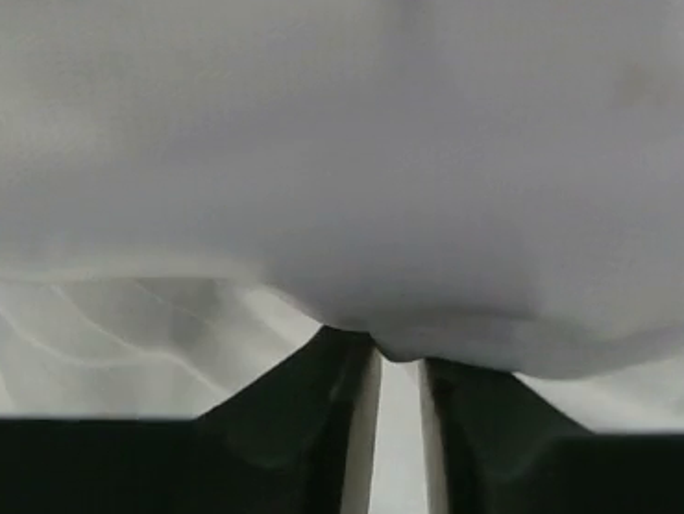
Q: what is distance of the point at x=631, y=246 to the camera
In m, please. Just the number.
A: 0.103
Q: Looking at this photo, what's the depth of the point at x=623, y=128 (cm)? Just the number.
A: 9.7
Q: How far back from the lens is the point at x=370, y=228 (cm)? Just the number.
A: 11.3
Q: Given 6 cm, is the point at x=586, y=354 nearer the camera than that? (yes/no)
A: No.
